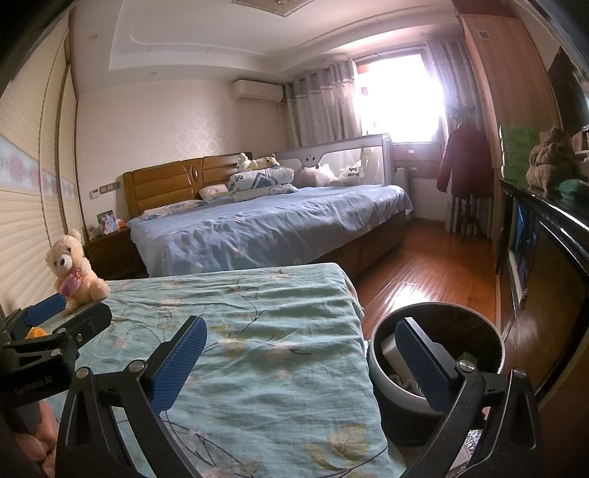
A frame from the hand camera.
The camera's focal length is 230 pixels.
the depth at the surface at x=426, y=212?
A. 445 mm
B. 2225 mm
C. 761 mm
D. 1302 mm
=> B.
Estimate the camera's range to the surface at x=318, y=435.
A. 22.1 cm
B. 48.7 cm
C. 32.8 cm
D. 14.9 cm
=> D.
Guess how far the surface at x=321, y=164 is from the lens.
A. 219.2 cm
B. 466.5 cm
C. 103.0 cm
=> A.
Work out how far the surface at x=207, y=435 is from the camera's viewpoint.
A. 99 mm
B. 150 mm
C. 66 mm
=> B.
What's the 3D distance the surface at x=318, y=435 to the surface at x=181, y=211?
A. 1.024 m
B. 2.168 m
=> B.
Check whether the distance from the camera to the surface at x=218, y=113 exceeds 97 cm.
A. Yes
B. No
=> A.
